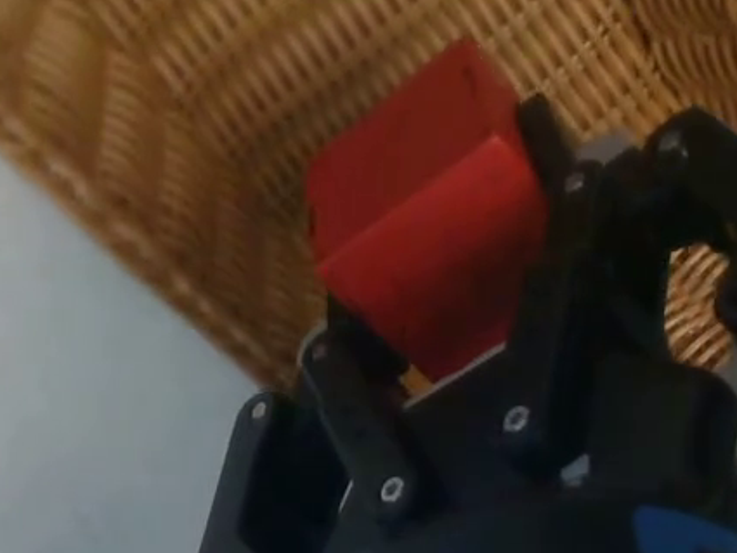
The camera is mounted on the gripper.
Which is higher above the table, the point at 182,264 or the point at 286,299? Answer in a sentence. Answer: The point at 182,264 is higher.
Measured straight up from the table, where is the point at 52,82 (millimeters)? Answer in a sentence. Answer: It's 43 millimetres up.
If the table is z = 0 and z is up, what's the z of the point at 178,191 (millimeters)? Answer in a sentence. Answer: Its height is 39 millimetres.
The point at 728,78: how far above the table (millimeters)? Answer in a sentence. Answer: It's 36 millimetres up.
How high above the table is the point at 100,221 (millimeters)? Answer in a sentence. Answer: It's 65 millimetres up.
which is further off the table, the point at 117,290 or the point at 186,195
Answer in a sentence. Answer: The point at 186,195 is higher.
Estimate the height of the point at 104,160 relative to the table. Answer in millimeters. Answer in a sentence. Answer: It's 52 millimetres up.
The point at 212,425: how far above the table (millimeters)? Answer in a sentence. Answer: Its height is 0 millimetres.
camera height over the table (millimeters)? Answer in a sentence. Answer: It's 314 millimetres up.
